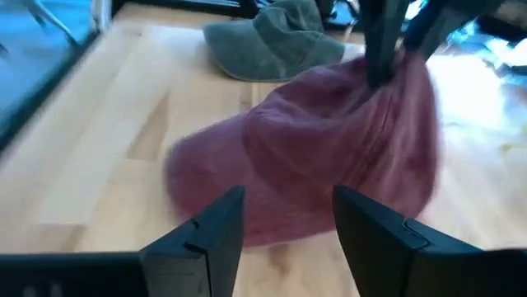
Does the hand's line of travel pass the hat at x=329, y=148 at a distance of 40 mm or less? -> Yes.
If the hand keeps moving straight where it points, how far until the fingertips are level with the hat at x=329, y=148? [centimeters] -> About 5.5 cm along the axis.
